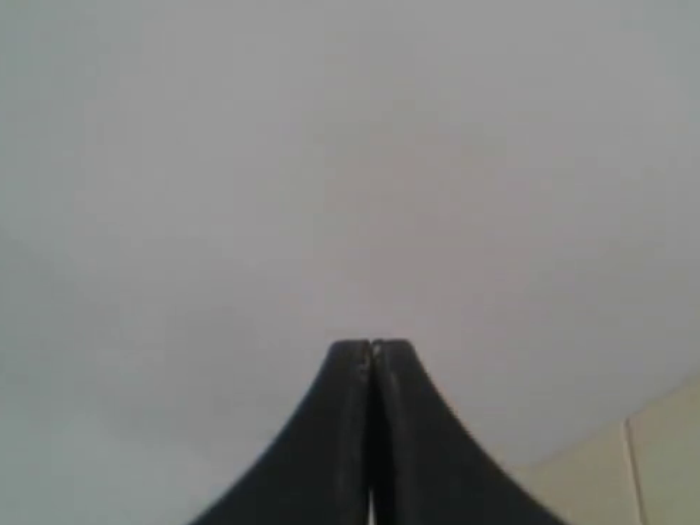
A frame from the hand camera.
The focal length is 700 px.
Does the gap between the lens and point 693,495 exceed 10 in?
yes

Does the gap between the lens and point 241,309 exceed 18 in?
yes

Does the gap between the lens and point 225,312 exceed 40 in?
no

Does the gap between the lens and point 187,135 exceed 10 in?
yes

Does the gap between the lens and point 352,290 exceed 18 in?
yes

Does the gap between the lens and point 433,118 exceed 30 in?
no

